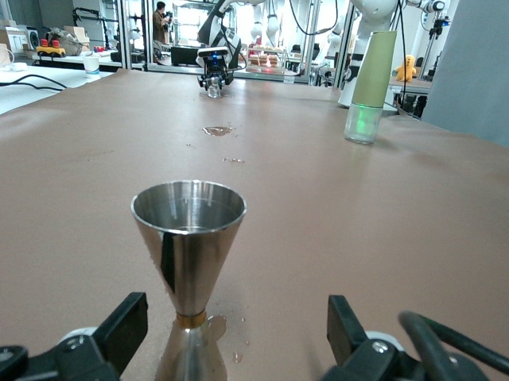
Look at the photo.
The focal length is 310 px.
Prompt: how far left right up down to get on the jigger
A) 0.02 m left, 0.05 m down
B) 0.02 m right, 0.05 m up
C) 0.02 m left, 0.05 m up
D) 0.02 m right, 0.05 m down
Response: C)

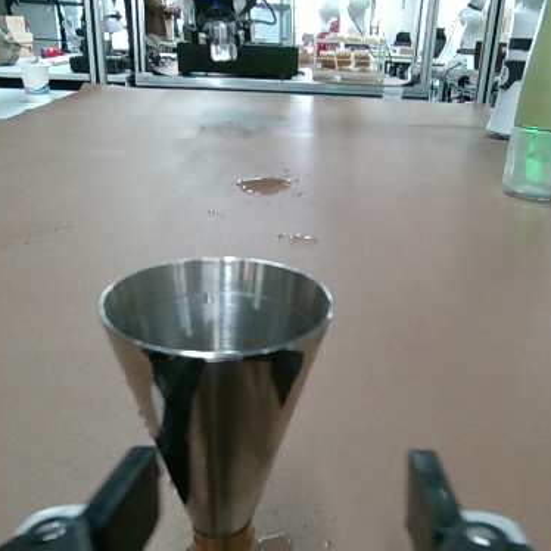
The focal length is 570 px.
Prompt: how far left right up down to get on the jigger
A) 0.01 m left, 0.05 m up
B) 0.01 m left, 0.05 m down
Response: A)

